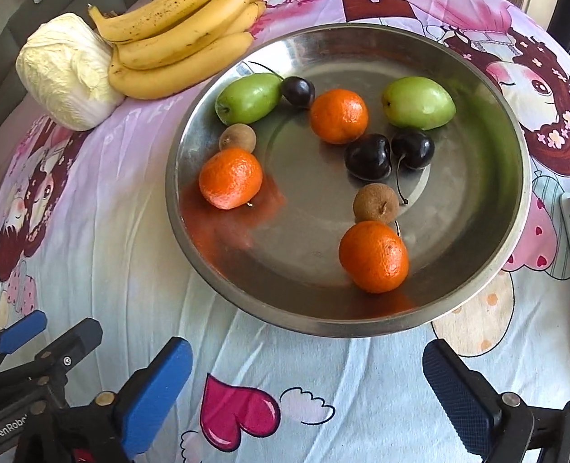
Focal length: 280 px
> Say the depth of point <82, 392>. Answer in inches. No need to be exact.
roughly 6 inches
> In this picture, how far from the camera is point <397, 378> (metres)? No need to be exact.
roughly 0.12 metres
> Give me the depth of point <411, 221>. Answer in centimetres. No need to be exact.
roughly 14 centimetres
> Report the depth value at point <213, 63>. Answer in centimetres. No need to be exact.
roughly 22 centimetres
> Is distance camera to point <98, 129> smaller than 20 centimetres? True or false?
false
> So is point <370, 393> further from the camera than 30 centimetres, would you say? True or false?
false
